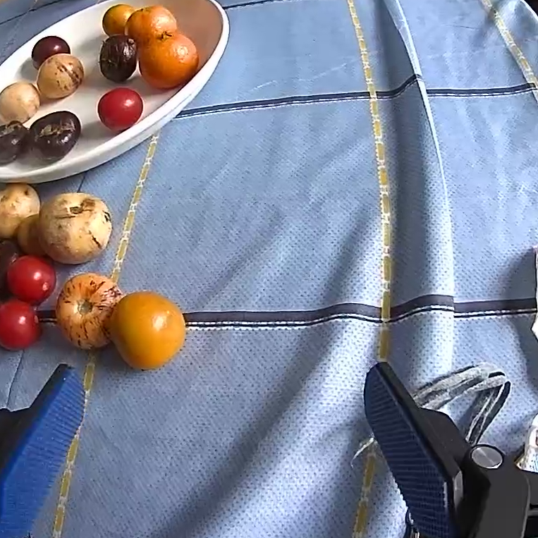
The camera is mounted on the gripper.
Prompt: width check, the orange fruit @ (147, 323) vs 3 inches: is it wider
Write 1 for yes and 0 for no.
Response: 0

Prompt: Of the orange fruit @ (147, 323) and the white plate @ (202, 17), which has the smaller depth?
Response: orange fruit

